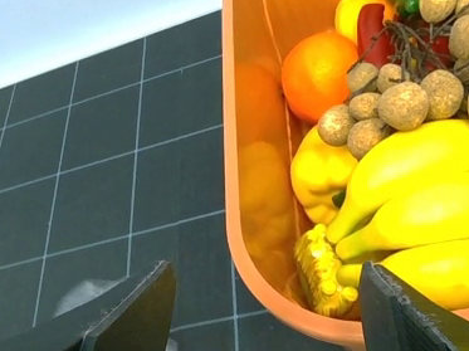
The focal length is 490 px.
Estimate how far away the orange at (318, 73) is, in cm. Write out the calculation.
Physical span: about 7.1 cm
Edge pixels: (288, 104), (351, 41)
Span in the image = sqrt((351 - 288)^2 + (104 - 41)^2) = 89 px
Depth = focal length * physical span / span in the image = 490 * 7.1 / 89 = 39.1 cm
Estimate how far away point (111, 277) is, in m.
0.48
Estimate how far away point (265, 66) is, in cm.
39.5
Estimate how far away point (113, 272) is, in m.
0.48
